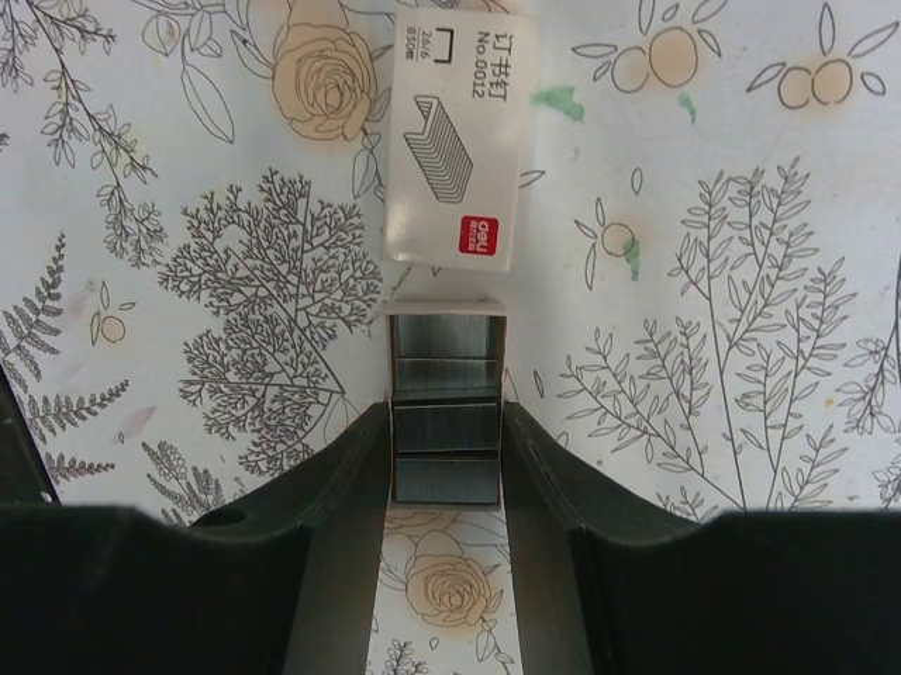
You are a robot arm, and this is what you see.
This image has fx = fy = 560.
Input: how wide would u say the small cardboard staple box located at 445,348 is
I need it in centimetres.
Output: 2.8 centimetres
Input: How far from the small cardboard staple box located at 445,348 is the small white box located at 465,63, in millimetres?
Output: 63 millimetres
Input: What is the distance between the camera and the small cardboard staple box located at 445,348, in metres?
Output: 0.135 metres
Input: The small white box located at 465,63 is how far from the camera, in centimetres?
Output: 11.6 centimetres
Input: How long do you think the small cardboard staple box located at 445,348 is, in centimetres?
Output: 5.3 centimetres
